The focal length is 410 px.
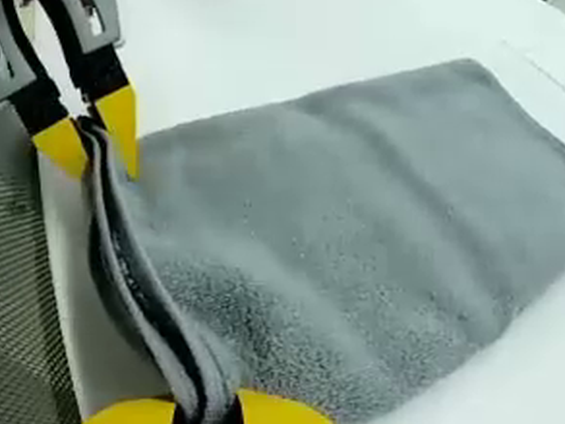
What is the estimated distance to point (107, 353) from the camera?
0.498 feet

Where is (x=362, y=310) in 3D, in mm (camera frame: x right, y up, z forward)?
(35, -42, 171)

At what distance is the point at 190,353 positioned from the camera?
115 millimetres

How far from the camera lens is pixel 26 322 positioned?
0.484 ft

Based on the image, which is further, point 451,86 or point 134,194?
point 451,86

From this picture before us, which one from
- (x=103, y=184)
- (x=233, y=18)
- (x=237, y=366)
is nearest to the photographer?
(x=237, y=366)

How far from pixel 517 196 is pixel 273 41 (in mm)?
249

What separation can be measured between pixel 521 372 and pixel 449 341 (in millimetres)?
55

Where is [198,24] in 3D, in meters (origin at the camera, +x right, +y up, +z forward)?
(-0.077, 0.188, 0.373)

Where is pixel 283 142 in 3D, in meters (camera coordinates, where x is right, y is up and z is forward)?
(0.001, 0.041, 0.238)

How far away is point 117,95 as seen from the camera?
0.182 metres

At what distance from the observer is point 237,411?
0.327ft

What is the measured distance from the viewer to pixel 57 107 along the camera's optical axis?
16.4cm

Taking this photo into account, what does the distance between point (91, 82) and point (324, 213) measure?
13.1cm

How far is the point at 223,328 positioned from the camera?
0.154 meters

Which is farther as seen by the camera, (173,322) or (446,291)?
(446,291)

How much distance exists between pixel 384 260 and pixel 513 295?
78mm

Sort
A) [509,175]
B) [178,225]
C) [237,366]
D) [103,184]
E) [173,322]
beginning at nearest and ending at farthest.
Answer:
[173,322]
[237,366]
[103,184]
[178,225]
[509,175]

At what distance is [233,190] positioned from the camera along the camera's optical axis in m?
0.212

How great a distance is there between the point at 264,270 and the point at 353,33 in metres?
0.315

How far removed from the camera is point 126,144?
19.2 cm

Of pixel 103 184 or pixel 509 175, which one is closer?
pixel 103 184

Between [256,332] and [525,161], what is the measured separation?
0.234 meters
